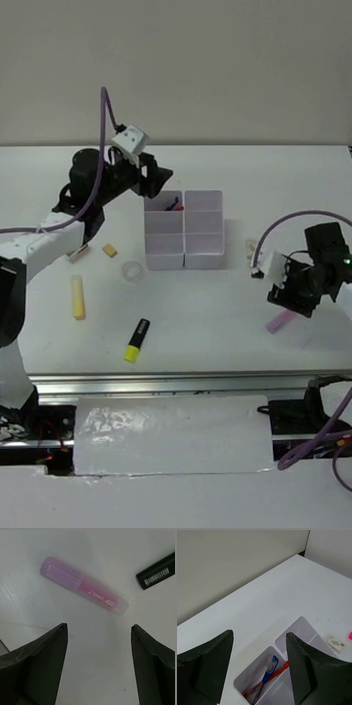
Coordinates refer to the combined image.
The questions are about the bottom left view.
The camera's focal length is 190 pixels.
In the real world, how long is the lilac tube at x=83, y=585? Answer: The actual length of the lilac tube at x=83, y=585 is close to 0.124 meters.
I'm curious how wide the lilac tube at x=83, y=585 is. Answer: The real width of the lilac tube at x=83, y=585 is roughly 0.026 meters.
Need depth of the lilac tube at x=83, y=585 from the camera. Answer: The z-distance from the camera to the lilac tube at x=83, y=585 is 0.233 meters.
